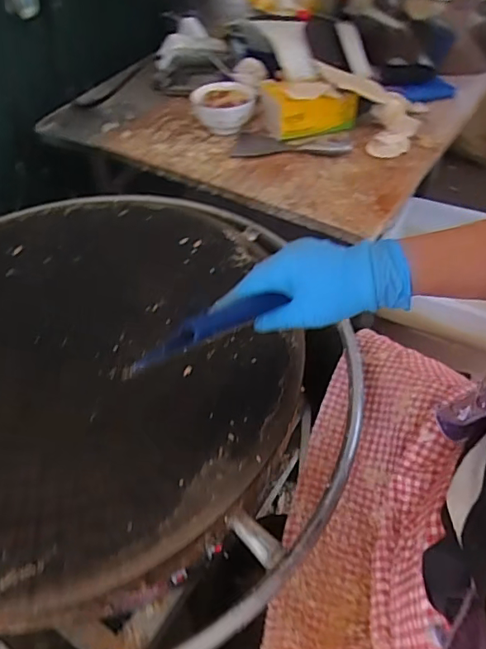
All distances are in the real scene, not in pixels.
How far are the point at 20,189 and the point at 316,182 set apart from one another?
790 millimetres

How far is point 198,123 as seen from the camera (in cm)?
98.4

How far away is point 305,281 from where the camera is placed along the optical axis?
0.419m

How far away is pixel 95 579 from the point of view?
41.0 cm

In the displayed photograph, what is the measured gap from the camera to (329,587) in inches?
19.95

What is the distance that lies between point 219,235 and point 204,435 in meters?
0.325

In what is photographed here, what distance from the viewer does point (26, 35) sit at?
115.8cm

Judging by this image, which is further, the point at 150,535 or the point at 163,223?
the point at 163,223

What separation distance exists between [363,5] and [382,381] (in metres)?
0.855

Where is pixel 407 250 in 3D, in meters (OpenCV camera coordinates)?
(0.137, -0.062, 0.410)

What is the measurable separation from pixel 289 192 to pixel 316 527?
21.07 inches

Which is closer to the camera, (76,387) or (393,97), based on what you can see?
(76,387)

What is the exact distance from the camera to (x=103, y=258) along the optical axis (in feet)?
2.299

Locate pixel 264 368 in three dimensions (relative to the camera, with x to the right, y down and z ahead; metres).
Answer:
(0.025, 0.050, 0.555)

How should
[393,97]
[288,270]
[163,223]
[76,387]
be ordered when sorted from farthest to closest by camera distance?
[393,97] > [163,223] > [76,387] > [288,270]

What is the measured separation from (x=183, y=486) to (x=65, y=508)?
0.110 meters

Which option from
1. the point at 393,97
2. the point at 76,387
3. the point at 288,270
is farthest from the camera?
the point at 393,97

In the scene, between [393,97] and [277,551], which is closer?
[277,551]

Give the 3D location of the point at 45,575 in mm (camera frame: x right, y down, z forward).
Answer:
(-170, 215, 416)

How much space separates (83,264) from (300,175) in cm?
39.0

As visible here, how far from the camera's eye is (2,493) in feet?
1.516

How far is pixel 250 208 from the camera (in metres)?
0.816

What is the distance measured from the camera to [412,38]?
1066 millimetres
